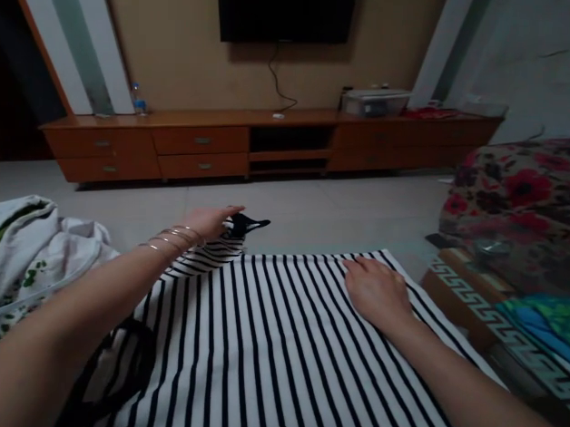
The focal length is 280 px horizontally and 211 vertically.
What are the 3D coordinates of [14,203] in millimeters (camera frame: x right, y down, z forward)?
(-449, -22, 420)

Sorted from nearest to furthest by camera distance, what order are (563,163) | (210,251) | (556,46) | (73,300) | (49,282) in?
(73,300), (49,282), (210,251), (563,163), (556,46)

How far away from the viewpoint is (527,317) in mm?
403

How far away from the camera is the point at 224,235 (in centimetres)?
53.2

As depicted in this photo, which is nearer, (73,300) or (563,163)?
(73,300)

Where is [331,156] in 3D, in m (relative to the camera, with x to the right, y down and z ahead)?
(0.277, -0.465, 1.770)

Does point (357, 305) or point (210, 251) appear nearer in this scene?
point (357, 305)

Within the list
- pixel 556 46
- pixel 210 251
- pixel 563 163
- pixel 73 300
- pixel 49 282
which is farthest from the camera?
pixel 556 46

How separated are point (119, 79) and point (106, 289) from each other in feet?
5.837

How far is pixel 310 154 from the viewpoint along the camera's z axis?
5.542ft

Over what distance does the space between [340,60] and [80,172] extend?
5.993 ft

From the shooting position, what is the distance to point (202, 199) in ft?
5.841

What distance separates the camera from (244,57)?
163.6cm

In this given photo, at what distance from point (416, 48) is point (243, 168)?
1496mm

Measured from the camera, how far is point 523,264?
90.4cm

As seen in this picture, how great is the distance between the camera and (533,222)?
2.774ft

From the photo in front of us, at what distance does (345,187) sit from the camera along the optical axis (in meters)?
1.975

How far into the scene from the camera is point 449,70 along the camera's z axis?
190.1 centimetres

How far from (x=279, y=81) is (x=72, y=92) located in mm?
1218

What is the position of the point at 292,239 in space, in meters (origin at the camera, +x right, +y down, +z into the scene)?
(0.043, 0.226, 1.850)

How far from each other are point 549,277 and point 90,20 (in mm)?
2274

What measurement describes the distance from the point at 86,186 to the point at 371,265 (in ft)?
6.242

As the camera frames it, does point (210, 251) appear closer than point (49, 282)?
No
